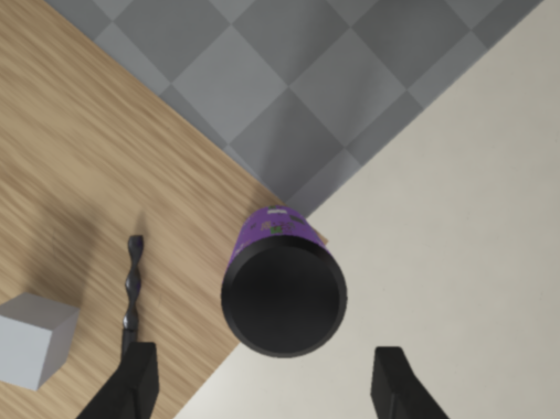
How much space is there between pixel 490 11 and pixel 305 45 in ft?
0.416

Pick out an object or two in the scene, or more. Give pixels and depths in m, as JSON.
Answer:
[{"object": "can", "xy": [282, 286], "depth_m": 0.175}, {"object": "cube", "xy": [25, 340], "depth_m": 0.267}]

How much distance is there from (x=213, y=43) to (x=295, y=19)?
0.191 feet

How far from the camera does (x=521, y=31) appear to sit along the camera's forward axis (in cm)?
120.8

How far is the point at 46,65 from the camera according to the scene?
290 millimetres

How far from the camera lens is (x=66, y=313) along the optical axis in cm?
29.5

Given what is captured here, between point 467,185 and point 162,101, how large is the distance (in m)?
1.132

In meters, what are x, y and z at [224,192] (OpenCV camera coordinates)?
(-0.040, -0.012, 0.304)

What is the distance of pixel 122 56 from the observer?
292mm

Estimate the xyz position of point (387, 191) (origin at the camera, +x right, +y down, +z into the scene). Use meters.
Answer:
(0.303, -0.052, 1.242)

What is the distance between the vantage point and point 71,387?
0.315m

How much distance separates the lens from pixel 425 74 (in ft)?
0.987

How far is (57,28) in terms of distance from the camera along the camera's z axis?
0.944 feet

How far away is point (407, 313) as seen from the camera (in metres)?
1.283
